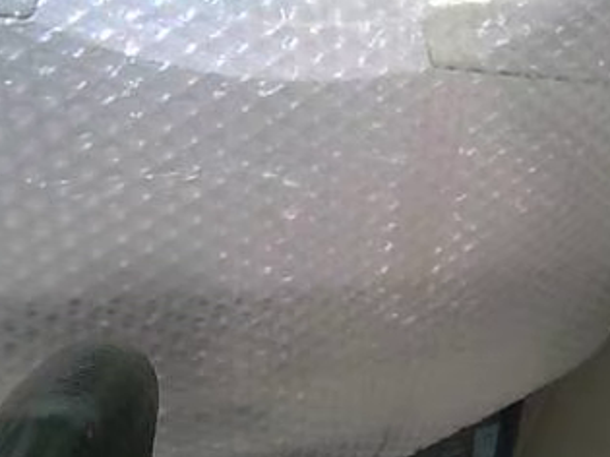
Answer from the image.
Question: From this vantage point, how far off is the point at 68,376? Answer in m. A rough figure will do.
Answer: 0.08m.

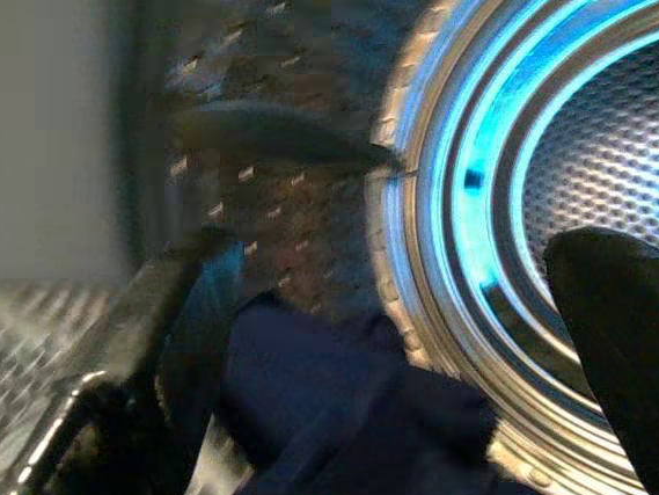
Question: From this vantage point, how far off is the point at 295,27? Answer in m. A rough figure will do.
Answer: 0.41m.

